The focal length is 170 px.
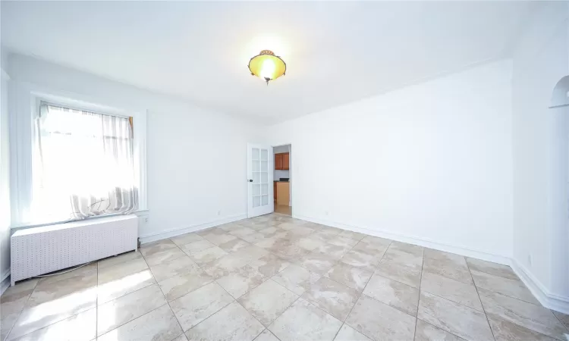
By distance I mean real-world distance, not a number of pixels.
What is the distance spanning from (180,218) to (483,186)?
5.17 metres

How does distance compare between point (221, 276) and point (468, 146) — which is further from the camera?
point (468, 146)

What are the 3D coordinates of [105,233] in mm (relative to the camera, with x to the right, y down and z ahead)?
(-2634, 930, 2539)

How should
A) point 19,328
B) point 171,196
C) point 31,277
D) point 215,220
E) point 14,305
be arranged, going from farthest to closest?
1. point 215,220
2. point 171,196
3. point 31,277
4. point 14,305
5. point 19,328

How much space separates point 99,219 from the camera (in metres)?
2.69

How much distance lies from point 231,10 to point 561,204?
11.3 ft

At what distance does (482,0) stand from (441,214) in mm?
2617

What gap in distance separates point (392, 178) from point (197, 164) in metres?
4.02

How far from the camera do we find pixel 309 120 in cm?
444

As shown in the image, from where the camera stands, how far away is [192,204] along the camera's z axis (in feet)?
12.4

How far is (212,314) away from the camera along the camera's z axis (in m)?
1.55

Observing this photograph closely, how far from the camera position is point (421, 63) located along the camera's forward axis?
2381 millimetres

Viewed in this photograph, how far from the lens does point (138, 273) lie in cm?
221

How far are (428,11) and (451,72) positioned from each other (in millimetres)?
1537

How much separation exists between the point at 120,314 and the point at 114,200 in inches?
80.5

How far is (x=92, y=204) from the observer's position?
2699 millimetres

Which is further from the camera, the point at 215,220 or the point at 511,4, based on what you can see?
the point at 215,220

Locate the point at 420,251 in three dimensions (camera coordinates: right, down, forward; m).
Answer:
(2.15, 1.28, 2.73)

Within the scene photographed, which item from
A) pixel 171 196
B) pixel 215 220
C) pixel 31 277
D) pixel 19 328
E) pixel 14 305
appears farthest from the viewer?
pixel 215 220

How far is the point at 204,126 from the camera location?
3.98 meters

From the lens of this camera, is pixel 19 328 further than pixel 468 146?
No

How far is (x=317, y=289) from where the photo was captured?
1.87 metres

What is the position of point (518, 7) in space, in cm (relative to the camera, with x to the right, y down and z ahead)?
(216, -151, 159)
